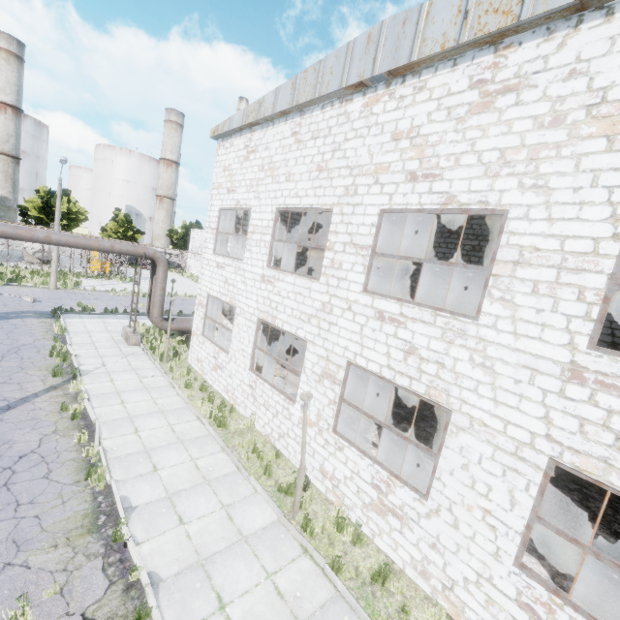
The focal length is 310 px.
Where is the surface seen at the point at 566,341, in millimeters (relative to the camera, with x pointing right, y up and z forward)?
(4126, -507, 4992)

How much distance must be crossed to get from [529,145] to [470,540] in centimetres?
735

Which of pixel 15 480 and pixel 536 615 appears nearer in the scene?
pixel 536 615

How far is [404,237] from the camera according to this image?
17.6 meters

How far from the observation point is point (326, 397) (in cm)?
880

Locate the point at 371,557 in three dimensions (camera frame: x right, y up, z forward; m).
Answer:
(1.40, -5.65, 7.08)

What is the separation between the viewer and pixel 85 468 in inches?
316

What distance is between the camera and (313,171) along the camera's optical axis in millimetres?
9555

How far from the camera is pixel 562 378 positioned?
16.4 ft

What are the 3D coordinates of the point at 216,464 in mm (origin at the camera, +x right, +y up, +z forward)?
(-2742, -4533, 9094)

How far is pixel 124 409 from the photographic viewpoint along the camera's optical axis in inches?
431

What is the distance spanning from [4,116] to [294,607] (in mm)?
106447

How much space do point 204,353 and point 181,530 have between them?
8666 mm

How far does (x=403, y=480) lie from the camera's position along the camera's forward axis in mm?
7055

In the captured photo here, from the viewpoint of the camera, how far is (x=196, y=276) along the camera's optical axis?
5062cm

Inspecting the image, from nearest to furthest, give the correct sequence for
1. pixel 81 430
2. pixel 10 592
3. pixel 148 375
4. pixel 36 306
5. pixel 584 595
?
1. pixel 10 592
2. pixel 584 595
3. pixel 81 430
4. pixel 148 375
5. pixel 36 306

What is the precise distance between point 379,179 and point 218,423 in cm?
929

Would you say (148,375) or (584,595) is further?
(148,375)

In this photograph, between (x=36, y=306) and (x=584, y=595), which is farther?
(x=36, y=306)

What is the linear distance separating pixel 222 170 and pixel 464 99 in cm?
1071

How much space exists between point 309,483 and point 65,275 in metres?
32.1

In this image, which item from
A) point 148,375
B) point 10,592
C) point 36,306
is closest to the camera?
point 10,592

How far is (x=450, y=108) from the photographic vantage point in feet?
21.3
